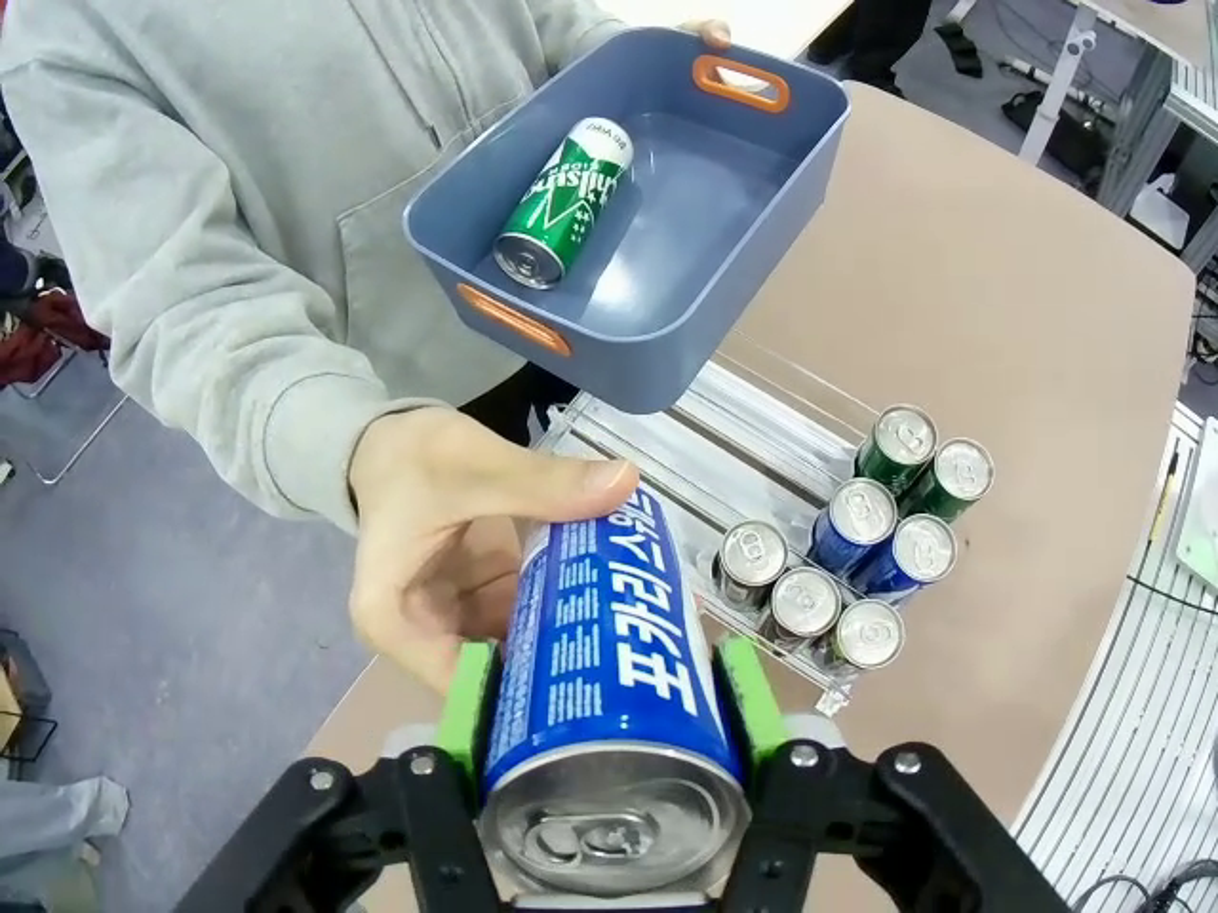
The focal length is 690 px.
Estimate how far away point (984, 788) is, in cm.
51.5
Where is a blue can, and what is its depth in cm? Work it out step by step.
Location: (857, 522)
Edge pixels: (828, 504), (873, 549)
Apparent span = √((873 − 828)² + (549 − 504)²) = 64 px
Physical span ≈ 4.7 cm
Distance = focal length × physical span ÷ apparent span = 690 × 4.7 ÷ 64 = 50.7 cm
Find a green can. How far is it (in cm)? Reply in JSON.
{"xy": [899, 447], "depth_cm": 49.9}
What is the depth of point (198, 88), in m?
0.337
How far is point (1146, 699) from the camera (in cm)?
62.7
